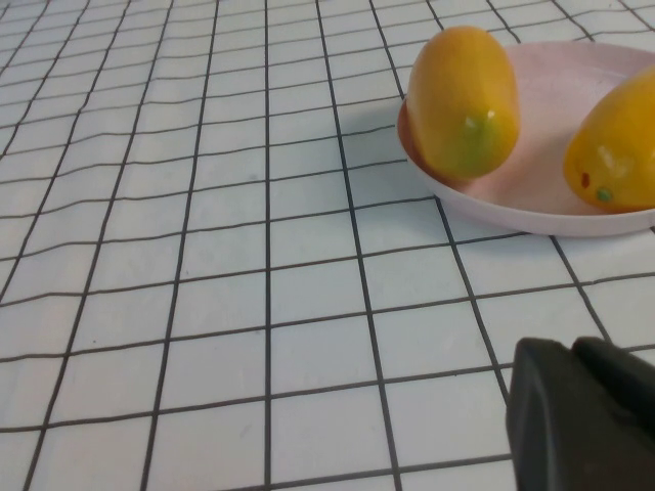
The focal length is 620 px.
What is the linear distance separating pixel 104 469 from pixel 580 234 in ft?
0.791

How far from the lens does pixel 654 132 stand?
0.281 metres

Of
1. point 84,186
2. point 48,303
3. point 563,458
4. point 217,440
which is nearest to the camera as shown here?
point 563,458

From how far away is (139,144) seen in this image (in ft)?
1.494

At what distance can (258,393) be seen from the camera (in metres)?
0.272

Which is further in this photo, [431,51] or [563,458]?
[431,51]

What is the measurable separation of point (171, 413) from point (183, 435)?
1.4cm

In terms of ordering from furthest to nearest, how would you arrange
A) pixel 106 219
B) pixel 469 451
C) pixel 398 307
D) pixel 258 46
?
pixel 258 46 → pixel 106 219 → pixel 398 307 → pixel 469 451

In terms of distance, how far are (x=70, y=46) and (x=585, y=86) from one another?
1.613 feet

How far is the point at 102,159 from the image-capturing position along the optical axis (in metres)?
0.448

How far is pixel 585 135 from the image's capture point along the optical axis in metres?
0.302

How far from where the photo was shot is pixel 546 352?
0.341ft

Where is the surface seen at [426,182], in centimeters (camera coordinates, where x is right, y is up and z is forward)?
(5.7, 4.0, 34.2)

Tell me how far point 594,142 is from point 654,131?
0.084 feet

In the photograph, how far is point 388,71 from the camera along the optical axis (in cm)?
48.1

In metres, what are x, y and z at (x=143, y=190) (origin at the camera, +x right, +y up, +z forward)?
(-0.118, 0.042, 0.409)

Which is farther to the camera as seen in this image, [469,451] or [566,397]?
[469,451]

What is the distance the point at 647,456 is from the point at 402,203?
28.9 cm

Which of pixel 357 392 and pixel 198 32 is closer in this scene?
pixel 357 392

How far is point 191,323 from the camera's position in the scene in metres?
0.311

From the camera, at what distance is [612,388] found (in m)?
0.091

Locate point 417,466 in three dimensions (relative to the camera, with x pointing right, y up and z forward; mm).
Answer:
(35, -81, 236)

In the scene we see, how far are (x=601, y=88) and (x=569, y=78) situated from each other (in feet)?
0.073
